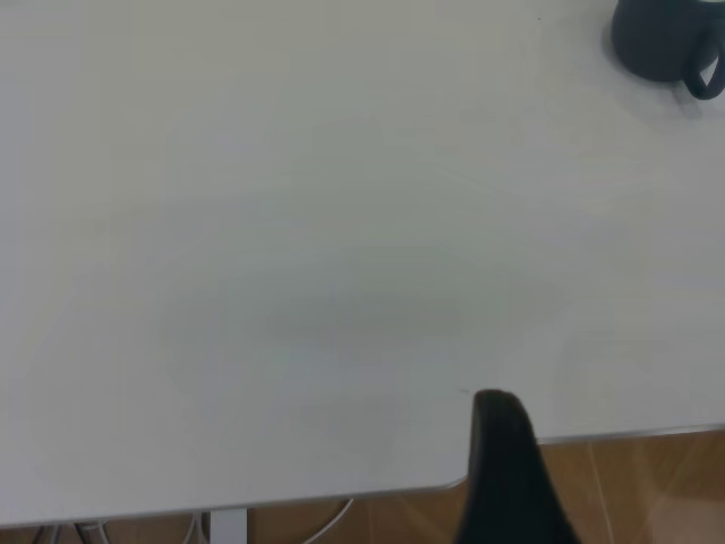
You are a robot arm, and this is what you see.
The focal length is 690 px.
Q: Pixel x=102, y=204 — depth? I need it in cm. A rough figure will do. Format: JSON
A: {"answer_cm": 50}
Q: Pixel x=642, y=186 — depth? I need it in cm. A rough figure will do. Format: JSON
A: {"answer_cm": 51}
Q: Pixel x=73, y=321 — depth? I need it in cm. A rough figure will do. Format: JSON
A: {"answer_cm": 46}
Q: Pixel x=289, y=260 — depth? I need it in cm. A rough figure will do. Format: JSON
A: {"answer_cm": 48}
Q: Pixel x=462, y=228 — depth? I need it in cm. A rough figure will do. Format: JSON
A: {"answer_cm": 50}
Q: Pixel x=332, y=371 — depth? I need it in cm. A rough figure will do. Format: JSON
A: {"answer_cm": 45}
